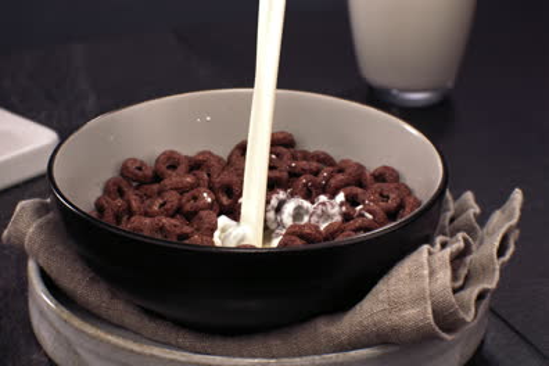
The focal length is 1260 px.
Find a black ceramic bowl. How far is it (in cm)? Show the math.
Location: (240, 269)
Endpoints: (60, 211), (440, 208)
Size in pixels = sqrt((440 - 60)**2 + (211 - 208)**2) = 380 px
Real size ~ 14.1 cm
Depth = focal length * real size / size in pixels = 1260 * 14.1 / 380 = 46.8 cm
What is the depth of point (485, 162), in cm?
67.9
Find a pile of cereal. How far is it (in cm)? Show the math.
Location: (219, 193)
Endpoints: (97, 198), (413, 196)
Size in pixels = sqrt((413 - 97)**2 + (198 - 196)**2) = 316 px
Real size ~ 13.2 cm
Depth = focal length * real size / size in pixels = 1260 * 13.2 / 316 = 52.6 cm
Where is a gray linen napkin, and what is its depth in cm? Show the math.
Location: (369, 323)
Endpoints: (3, 240), (494, 286)
Size in pixels = sqrt((494 - 3)**2 + (286 - 240)**2) = 493 px
Real size ~ 18.4 cm
Depth = focal length * real size / size in pixels = 1260 * 18.4 / 493 = 47.0 cm
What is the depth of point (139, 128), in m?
0.564
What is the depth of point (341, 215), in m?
0.514
